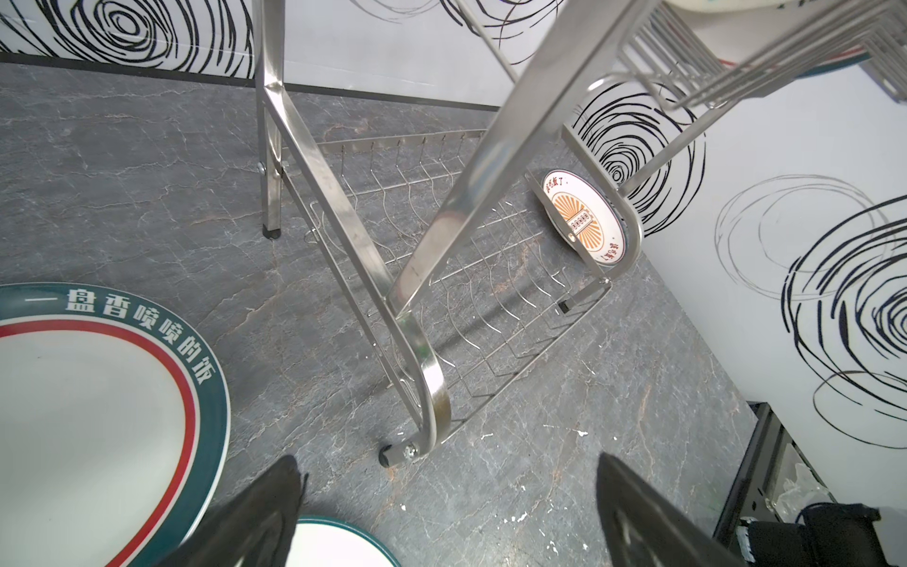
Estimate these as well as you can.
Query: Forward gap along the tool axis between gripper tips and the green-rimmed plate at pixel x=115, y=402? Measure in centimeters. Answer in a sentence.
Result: For the fingertips to be even with the green-rimmed plate at pixel x=115, y=402, the arm must advance 9.5cm.
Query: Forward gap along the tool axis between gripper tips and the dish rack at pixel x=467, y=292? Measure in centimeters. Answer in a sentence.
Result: For the fingertips to be even with the dish rack at pixel x=467, y=292, the arm must advance 28.9cm.
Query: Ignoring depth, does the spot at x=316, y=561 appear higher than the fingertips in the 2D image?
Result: No.
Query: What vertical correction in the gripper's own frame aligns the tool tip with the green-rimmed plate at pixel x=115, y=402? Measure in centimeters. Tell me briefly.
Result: It's 6.8cm down.
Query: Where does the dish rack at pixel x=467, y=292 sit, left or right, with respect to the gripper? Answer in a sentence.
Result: To reach the dish rack at pixel x=467, y=292, the hand has to go right.
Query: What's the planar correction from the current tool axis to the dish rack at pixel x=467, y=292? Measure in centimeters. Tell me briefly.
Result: It's 2.6cm right and 9.3cm down.
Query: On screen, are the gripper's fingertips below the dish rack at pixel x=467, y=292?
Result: Yes.
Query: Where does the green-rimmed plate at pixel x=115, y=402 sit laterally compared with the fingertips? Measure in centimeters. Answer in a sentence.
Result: Compared with the fingertips, the green-rimmed plate at pixel x=115, y=402 sits off to the side by 21.9cm left.
